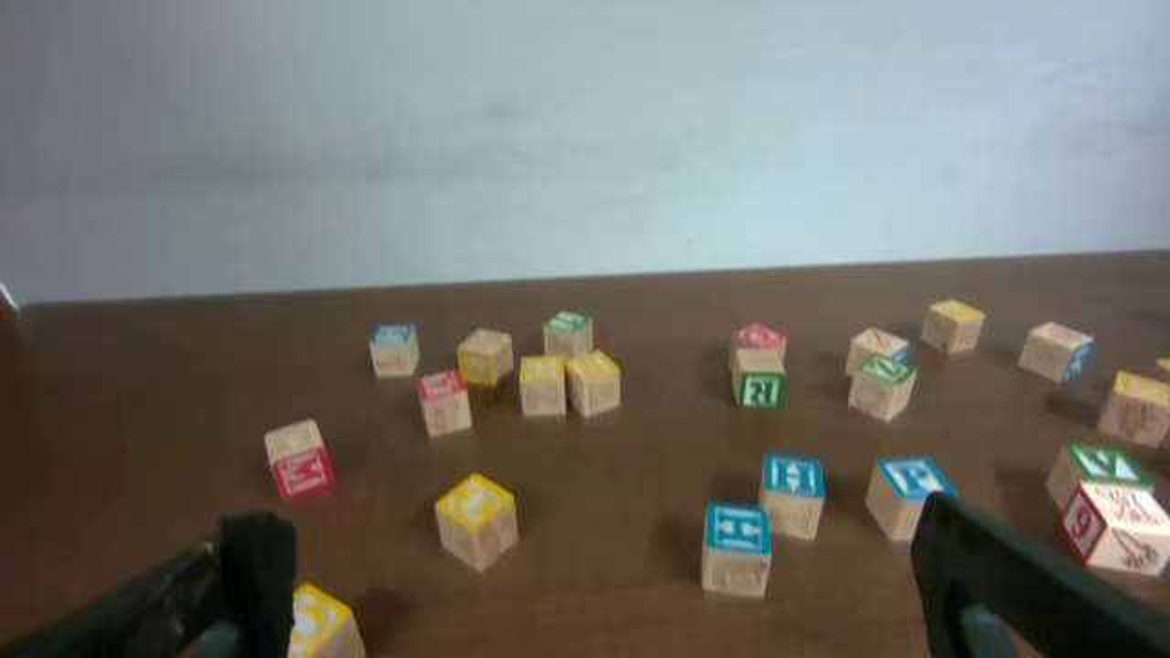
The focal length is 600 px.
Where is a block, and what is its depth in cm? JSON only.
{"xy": [478, 505], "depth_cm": 30.8}
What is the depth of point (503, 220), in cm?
61.0
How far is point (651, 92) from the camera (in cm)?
55.6
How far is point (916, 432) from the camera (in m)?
0.396
